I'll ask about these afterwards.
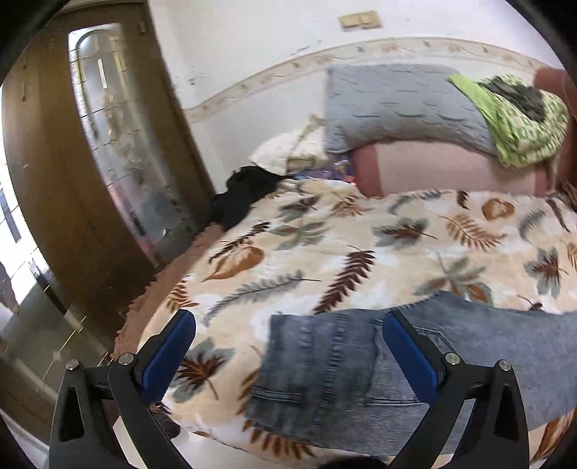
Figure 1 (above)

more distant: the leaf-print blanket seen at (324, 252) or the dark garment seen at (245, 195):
The dark garment
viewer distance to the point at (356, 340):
249 mm
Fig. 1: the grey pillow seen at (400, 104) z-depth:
515 mm
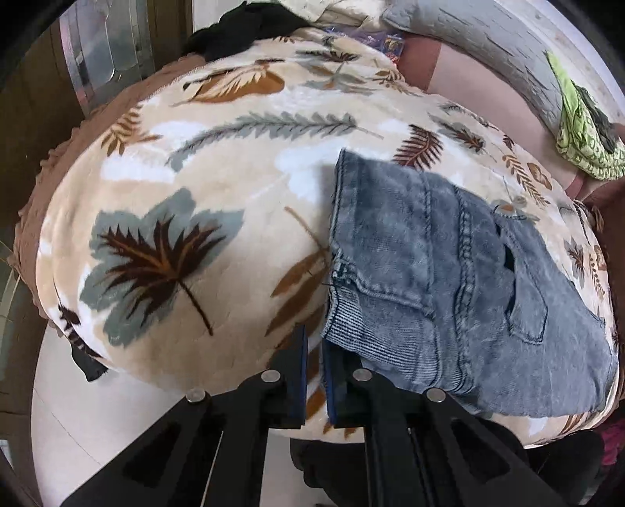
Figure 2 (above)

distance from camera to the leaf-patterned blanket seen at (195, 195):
178 mm
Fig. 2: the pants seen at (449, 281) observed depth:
142 mm
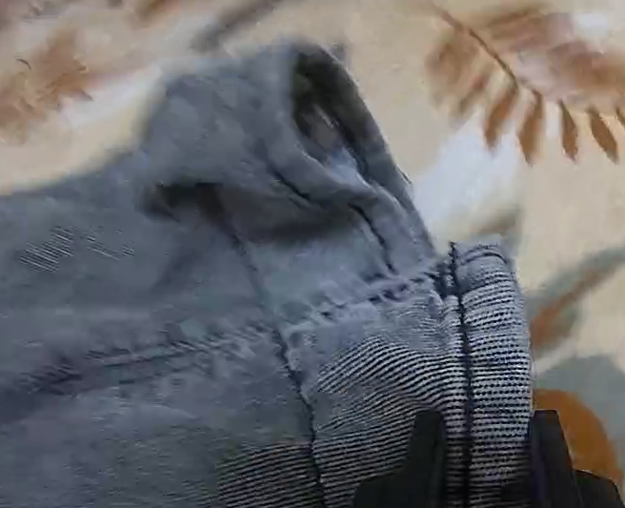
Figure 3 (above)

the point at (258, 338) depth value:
194 mm
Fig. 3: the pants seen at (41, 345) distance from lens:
200 mm
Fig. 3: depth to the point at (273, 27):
371 mm
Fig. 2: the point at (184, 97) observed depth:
242 mm
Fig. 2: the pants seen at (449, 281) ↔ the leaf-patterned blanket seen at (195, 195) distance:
205 mm
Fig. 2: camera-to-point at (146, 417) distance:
121 mm
